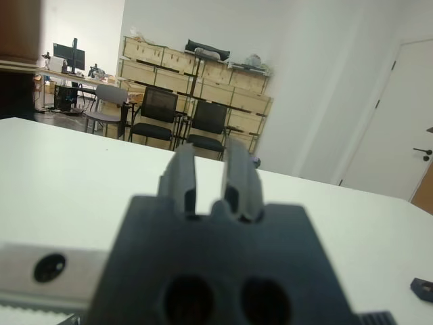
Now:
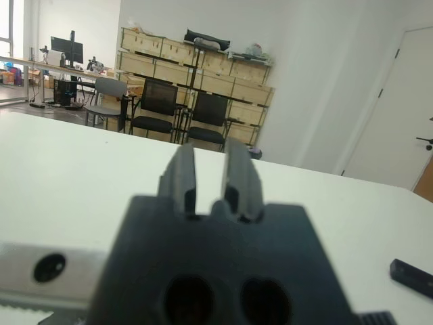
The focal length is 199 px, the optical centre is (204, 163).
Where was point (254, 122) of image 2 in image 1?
[252, 131]
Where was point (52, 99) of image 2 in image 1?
[52, 105]
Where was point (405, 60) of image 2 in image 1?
[402, 72]
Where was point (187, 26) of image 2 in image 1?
[188, 37]
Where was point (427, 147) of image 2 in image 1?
[425, 158]
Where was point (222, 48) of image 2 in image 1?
[222, 58]
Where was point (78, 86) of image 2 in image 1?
[78, 92]
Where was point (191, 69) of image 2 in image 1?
[191, 78]
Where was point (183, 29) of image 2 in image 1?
[184, 39]
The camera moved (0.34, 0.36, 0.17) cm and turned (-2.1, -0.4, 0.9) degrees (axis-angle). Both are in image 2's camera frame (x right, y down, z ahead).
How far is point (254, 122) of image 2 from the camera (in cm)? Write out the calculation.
In image 1: (252, 131)
Lens distortion: small
With the camera's turn undone = (252, 131) rotated by (2.1, 0.4, -0.9) degrees = (253, 123)
Shift in x = 253 - 254 = -1 px, too small to triangulate
Depth ≈ 281.7 cm
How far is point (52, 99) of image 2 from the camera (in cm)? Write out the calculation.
In image 1: (52, 105)
Lens distortion: small
With the camera's turn undone = (52, 105) rotated by (2.1, 0.4, -0.9) degrees = (52, 100)
Shift in y = 100 - 99 = 1 px, too small to triangulate
Depth ≈ 356.8 cm
